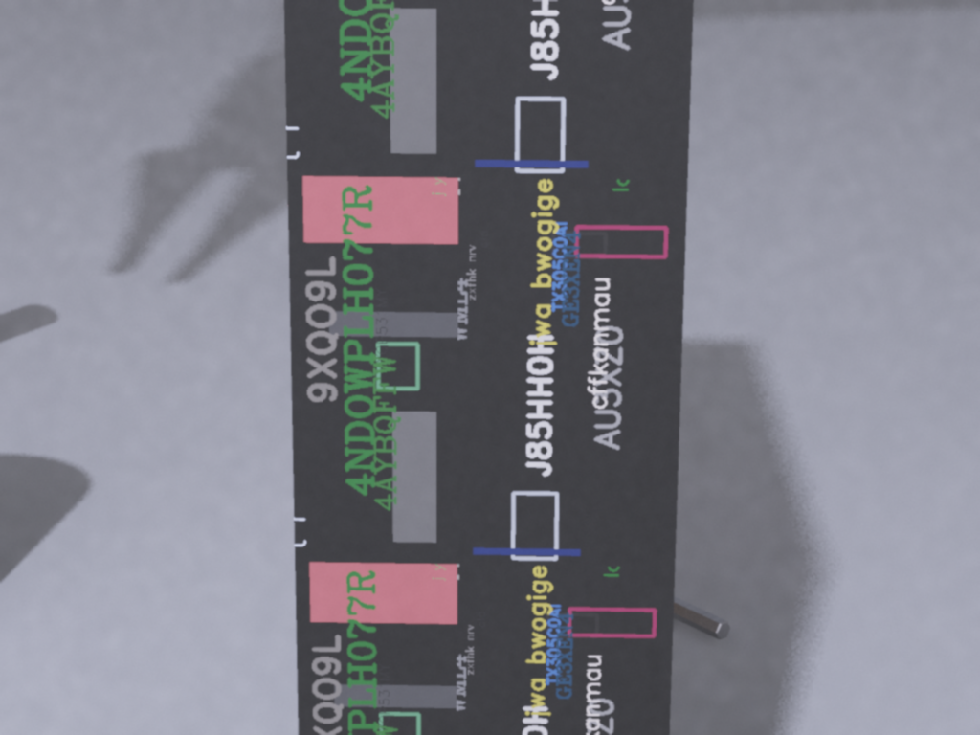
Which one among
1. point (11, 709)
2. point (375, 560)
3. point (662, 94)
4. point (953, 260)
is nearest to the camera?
point (662, 94)

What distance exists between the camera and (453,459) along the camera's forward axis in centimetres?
32.4

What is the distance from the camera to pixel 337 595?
13.01 inches

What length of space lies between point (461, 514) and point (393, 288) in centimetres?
3.5

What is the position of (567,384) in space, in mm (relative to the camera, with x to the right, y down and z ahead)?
(11, 2, 320)

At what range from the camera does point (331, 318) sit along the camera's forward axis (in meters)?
0.318

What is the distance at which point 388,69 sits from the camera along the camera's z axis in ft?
1.010

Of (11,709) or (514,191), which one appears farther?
(11,709)

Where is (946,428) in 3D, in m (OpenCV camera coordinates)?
(0.162, 0.022, 0.806)

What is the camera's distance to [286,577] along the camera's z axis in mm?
669

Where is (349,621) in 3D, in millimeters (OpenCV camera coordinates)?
(-20, 37, 332)

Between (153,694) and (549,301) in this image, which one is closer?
(549,301)

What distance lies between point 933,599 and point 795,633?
4.9 centimetres

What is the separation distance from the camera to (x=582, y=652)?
332 mm

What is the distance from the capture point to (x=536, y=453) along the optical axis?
323mm

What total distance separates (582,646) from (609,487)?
0.082ft

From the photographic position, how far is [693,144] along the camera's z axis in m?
1.288

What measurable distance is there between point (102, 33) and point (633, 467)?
1401 millimetres

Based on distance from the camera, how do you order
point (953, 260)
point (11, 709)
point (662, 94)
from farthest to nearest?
1. point (953, 260)
2. point (11, 709)
3. point (662, 94)

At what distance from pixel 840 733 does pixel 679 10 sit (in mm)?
309

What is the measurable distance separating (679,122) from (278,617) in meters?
0.357

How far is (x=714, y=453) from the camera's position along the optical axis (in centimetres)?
77.8

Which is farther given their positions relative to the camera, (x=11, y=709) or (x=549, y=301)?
(x=11, y=709)
